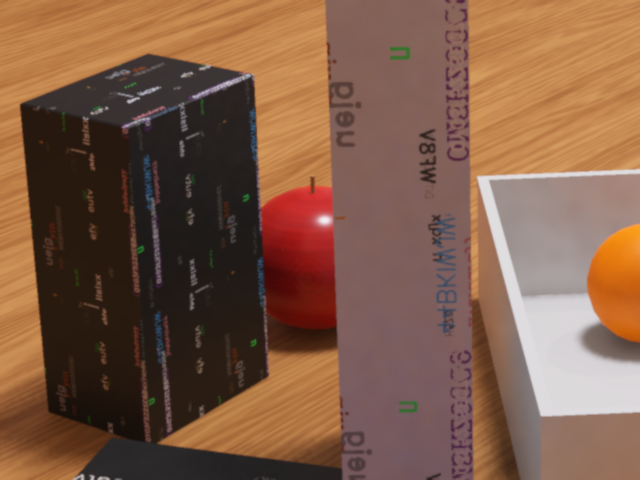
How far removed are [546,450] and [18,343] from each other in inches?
14.90

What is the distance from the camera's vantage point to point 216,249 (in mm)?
1090

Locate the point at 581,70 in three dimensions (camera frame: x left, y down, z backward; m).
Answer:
(-0.198, -0.129, -1.628)

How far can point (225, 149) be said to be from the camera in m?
1.080

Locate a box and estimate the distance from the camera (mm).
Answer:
(147, 244), 1045 mm

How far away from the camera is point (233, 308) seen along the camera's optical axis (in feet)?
3.647

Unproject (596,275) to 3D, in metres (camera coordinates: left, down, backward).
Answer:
(-0.148, 0.019, -1.147)

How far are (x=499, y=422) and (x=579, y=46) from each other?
0.652 meters

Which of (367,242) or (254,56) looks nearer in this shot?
(367,242)

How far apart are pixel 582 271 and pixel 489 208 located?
93mm

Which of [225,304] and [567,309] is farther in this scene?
[567,309]

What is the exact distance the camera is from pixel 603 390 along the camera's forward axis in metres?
1.114

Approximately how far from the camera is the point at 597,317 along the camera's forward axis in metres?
1.199

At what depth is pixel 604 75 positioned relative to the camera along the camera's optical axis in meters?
1.615

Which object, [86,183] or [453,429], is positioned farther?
[86,183]

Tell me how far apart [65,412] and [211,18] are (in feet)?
2.427

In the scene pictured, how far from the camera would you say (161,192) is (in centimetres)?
104.5

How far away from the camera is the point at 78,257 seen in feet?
3.498
